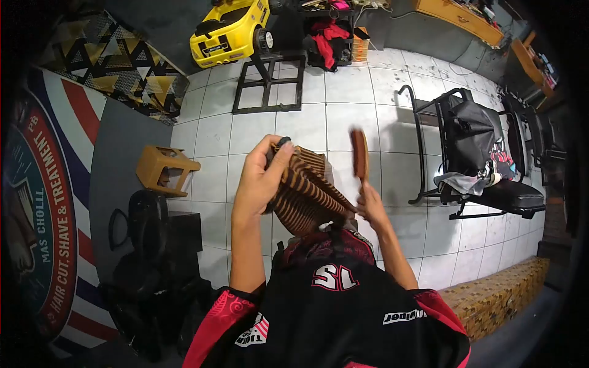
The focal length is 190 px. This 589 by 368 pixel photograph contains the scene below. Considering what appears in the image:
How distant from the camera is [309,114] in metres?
1.37

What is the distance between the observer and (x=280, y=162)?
0.835 ft

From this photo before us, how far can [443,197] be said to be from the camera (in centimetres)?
69.6

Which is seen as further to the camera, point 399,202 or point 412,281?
point 399,202

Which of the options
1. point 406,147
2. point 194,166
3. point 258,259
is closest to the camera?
point 258,259

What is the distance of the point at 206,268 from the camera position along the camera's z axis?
1529 millimetres

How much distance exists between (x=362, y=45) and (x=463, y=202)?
1.31m

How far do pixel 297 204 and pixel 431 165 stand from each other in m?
1.28

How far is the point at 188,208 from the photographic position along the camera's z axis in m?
1.56

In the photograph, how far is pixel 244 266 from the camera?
28.5 cm

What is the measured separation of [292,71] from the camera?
1.41m

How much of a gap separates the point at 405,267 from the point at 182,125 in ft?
6.88

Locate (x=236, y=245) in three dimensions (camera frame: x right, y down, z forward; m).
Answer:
(-0.083, 0.087, 0.272)

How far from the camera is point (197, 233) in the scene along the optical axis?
1462 mm

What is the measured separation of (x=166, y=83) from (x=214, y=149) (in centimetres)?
98.0

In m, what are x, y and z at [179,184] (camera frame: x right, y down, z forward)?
(-0.970, -0.040, 1.433)

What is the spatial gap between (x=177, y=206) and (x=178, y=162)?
20.32 inches

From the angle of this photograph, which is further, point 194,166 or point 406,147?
point 194,166

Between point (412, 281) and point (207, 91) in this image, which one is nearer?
point (412, 281)

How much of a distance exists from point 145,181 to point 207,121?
0.81m

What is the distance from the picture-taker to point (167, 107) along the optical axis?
154.7cm

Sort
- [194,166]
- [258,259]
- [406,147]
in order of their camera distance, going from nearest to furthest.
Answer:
[258,259], [406,147], [194,166]

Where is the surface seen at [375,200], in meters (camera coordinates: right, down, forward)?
(0.213, 0.030, 0.442)
